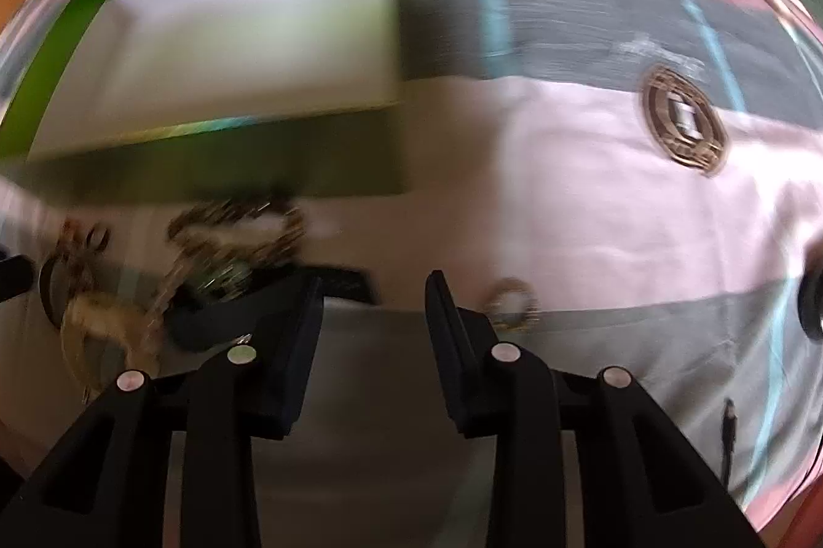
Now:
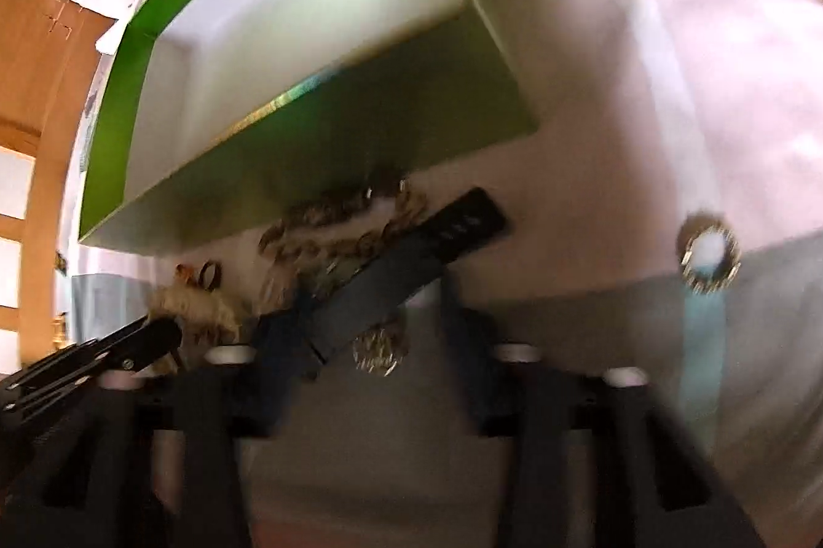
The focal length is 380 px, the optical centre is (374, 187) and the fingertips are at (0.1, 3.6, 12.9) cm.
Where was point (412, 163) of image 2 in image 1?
[303, 189]
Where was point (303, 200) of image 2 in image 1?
[204, 192]
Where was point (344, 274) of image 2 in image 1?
[234, 275]
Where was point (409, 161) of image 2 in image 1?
[301, 187]
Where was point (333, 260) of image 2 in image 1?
[228, 262]
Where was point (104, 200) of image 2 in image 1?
[12, 139]
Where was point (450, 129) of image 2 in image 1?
[343, 174]
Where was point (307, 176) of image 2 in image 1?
[212, 177]
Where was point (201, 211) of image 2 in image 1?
[103, 179]
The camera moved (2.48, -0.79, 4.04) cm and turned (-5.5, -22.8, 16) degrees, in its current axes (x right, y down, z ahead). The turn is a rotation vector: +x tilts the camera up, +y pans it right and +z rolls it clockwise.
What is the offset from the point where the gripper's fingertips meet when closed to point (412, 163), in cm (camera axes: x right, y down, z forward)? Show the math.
Same point in image 1: (303, 189)
Lens distortion: small
Without the rotation = (303, 189) rotated by (5.5, 22.8, -16) degrees = (453, 151)
Disparity in x = 453 − 412 = 41 px
Pixels from centre = 453 − 374 = 79 px
Depth = (focal length × move right − pixels from centre × move ahead) / disparity = (380 × 2.48 − 79 × 4.04) / 41 = (942.4 − 319.16) / 41 = 623.24 / 41 = 15.2 cm
Right of the camera = (x − centre x) × depth / focal length = (412 − 374) × 15.2 / 380 = 1.5 cm
Down from the camera = (y − centre y) × depth / focal length = (163 − 187) × 15.2 / 380 = -1.0 cm
From the fingertips = (right, down, depth) − fingertips = (1.5, -1.0, 15.2) − (0.1, 3.6, 12.9) = (1.4, -4.6, 2.3) cm
Between the fingers? no
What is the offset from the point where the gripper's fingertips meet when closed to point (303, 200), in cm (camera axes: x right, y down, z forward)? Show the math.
Same point in image 1: (204, 192)
Lens distortion: too large to triangulate
Depth ≈ 17.2 cm
Right of the camera = (x − centre x) × depth / focal length = (303 − 374) × 17.2 / 380 = -3.2 cm
Down from the camera = (y − centre y) × depth / focal length = (200 − 187) × 17.2 / 380 = 0.6 cm
From the fingertips = (right, down, depth) − fingertips = (-3.2, 0.6, 17.2) − (0.1, 3.6, 12.9) = (-3.3, -3.0, 4.3) cm
Between the fingers? no
